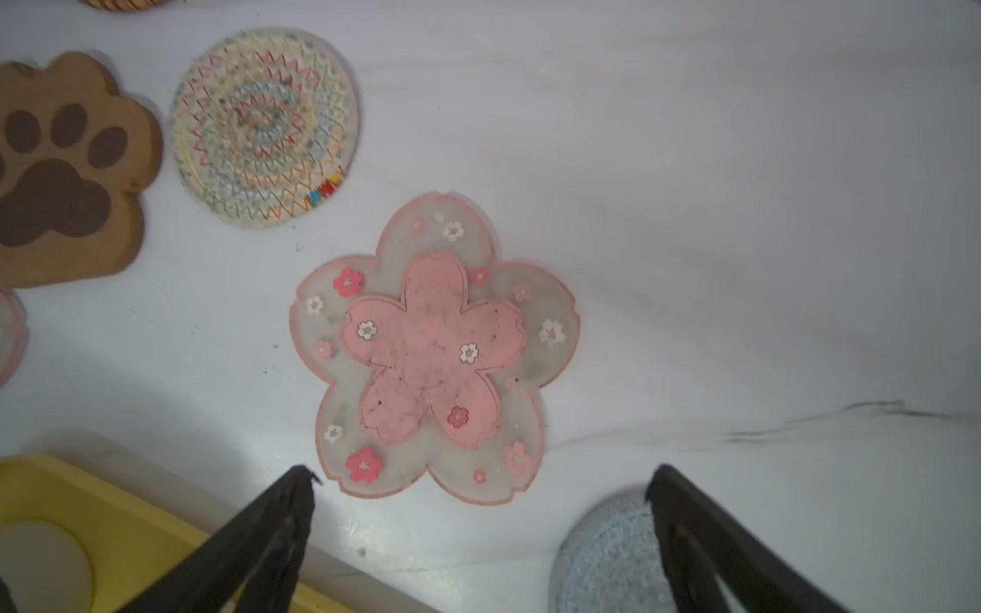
**The brown paw-shaped coaster near (x=79, y=139), relative to the gripper: left side or right side?**
left

**Lateral offset, tool tip to the translucent pink flower coaster near (x=434, y=330)?**
left: 21 millimetres

**If we only count the gripper's forward direction, how far is the grey-blue woven round coaster near (x=608, y=573) from the fingertips?**
34 millimetres

**What is the full left/right, up/down, forward/back move of the jaws toward the large yellow plastic tray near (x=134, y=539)?**
left: 178 millimetres, then down: 104 millimetres, then forward: 46 millimetres

